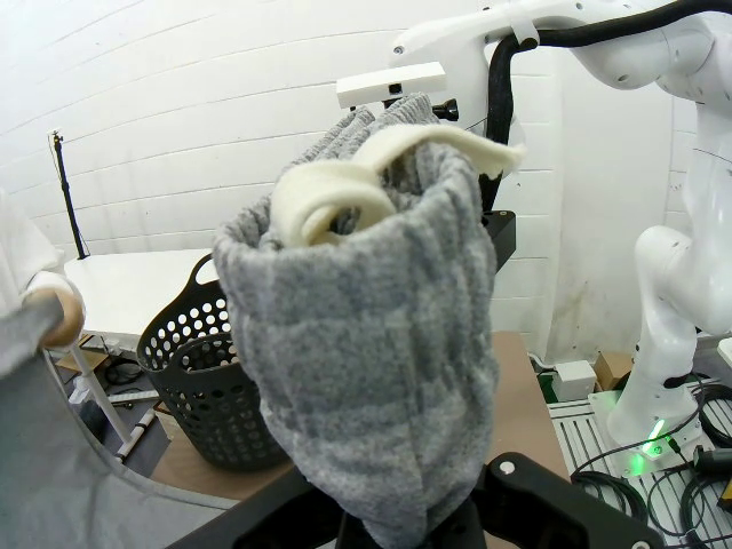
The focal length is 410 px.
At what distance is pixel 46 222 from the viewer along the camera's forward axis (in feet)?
5.807

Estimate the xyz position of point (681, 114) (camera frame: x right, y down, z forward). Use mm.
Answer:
(1312, -683, 1251)

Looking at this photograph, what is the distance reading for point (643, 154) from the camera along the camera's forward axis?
1.335 metres

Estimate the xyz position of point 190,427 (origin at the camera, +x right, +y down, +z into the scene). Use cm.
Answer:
(-21.7, 18.4, 46.3)

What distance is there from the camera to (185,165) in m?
1.614

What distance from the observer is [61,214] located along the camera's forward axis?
1.743 m

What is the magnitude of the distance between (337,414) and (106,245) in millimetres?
2179

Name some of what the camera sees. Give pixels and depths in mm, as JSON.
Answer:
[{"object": "training pants", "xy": [366, 356], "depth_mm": 63}, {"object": "curled cream strip", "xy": [344, 195], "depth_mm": 66}]

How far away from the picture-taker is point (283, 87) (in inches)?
58.29

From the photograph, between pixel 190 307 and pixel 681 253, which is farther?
pixel 190 307

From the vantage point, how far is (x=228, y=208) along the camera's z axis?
5.484 feet

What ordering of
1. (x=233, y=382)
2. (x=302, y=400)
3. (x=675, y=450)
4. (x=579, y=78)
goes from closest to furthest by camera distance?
(x=302, y=400)
(x=233, y=382)
(x=675, y=450)
(x=579, y=78)

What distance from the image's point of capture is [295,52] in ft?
4.679

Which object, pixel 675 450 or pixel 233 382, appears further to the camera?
pixel 675 450

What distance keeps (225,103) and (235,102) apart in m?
0.040

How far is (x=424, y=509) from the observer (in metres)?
0.074

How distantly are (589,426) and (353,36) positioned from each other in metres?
1.481

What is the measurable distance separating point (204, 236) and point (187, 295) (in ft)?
3.947
